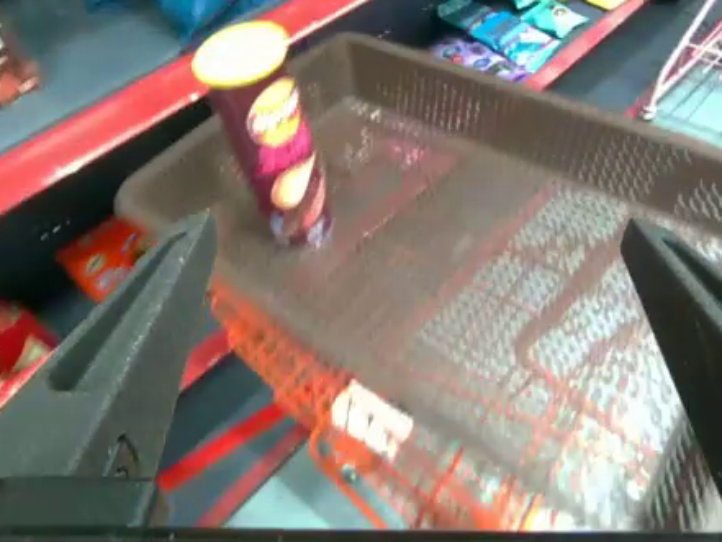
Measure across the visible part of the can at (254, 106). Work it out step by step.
True span ≈ 19.7 cm
Edges: (233, 27), (292, 245)
Apparent span = √((292 − 233)² + (245 − 27)²) = 226 px
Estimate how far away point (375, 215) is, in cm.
53.0
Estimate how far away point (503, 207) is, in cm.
52.5
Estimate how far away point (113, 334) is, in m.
0.084
